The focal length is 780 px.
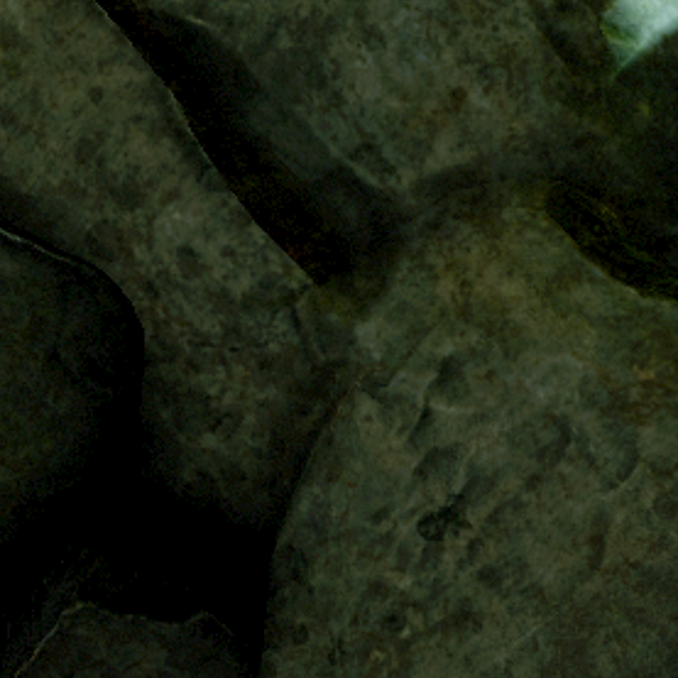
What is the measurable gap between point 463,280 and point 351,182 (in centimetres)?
42

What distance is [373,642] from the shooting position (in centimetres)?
196

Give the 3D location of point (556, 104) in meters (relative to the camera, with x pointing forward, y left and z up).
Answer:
(1.93, -0.56, 0.59)

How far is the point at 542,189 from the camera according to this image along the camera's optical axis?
195cm

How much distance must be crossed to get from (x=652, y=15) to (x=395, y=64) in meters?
0.66

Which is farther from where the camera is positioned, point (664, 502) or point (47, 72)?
point (47, 72)

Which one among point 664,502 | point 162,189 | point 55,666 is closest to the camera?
point 664,502

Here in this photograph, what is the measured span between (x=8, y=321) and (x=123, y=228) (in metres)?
0.39

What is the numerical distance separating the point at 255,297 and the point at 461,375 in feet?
1.97

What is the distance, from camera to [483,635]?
1.77m

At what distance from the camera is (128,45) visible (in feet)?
7.21

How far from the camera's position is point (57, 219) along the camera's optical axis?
90.5 inches

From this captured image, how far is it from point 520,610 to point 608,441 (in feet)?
1.44

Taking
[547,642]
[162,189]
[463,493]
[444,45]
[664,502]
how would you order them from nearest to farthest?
1. [664,502]
2. [547,642]
3. [463,493]
4. [444,45]
5. [162,189]

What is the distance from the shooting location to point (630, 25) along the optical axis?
1910 millimetres

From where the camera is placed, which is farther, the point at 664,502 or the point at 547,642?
the point at 547,642

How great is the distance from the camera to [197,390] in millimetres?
2247

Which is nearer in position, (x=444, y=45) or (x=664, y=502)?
(x=664, y=502)

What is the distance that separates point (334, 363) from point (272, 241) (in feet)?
1.15

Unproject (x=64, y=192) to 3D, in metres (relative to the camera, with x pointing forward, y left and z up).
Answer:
(2.28, 0.69, 0.38)

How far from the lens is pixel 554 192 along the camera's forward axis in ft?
6.36

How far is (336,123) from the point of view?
2.10 meters

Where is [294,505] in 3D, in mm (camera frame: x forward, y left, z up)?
(2157, 100, -451)
